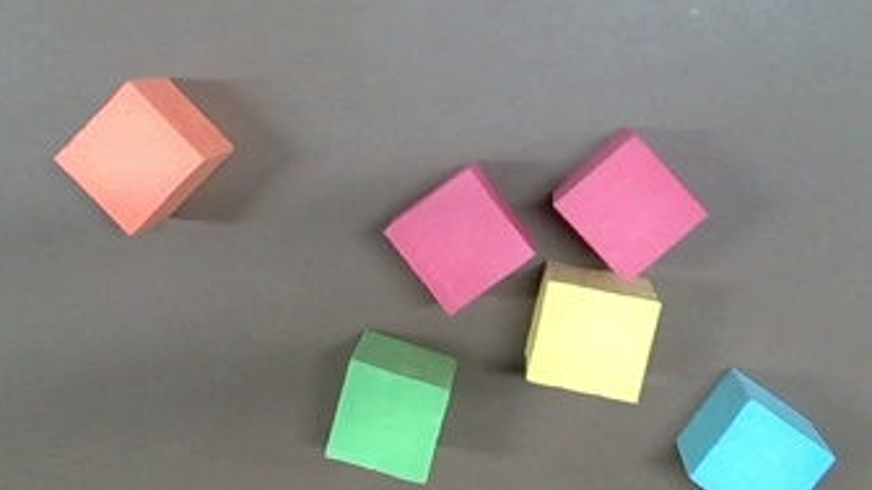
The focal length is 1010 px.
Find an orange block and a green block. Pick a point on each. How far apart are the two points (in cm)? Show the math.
Orange block: at (141, 159), depth ≈ 53.9 cm
Green block: at (393, 395), depth ≈ 56.1 cm
Difference in the image plane ≈ 18.7 cm
Depth difference = 56.1 - 53.9 = 2.2 cm
Straight-line distance = √(difference in the image plane² + depth difference²) = √(18.7² + 2.2²) = 18.8 cm
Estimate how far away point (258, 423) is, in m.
0.627
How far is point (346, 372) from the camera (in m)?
0.622
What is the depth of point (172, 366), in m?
0.622
